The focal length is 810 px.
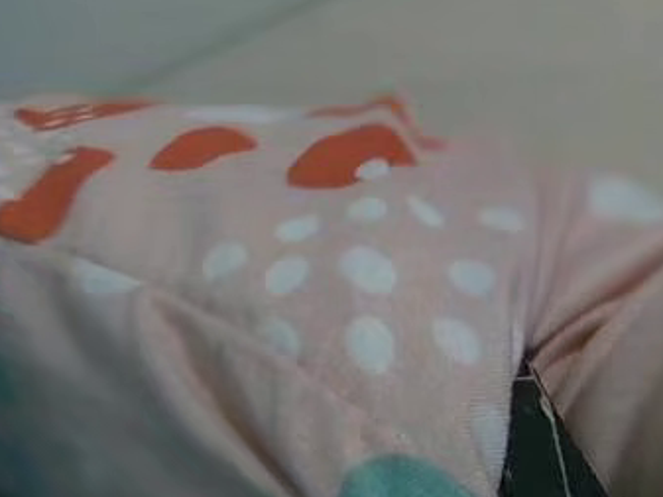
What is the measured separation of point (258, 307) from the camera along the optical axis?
0.302 ft

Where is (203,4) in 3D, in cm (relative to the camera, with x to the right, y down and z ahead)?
(-13.8, -26.5, 88.9)

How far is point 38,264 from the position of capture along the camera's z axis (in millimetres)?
122

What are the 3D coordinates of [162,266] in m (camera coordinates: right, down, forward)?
(-0.023, 0.002, 0.110)

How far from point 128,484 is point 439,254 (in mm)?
48

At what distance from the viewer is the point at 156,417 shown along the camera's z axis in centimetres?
9.3

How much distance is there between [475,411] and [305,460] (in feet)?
0.056

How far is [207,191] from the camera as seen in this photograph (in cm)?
12.7

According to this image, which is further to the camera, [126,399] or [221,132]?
[221,132]

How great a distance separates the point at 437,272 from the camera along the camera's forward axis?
3.79 inches

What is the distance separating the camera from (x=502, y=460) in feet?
0.245

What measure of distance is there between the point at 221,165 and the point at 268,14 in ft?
2.682

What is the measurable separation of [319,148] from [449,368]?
0.207 ft

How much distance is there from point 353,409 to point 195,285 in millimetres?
35

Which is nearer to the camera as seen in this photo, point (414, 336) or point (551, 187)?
point (414, 336)

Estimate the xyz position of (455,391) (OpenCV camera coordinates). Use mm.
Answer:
(12, 14, 78)

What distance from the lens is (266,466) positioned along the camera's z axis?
8.0cm

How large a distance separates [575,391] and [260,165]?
0.063 metres

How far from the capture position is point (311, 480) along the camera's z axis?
0.239 feet

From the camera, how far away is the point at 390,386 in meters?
0.078

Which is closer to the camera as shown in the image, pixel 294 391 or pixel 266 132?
pixel 294 391
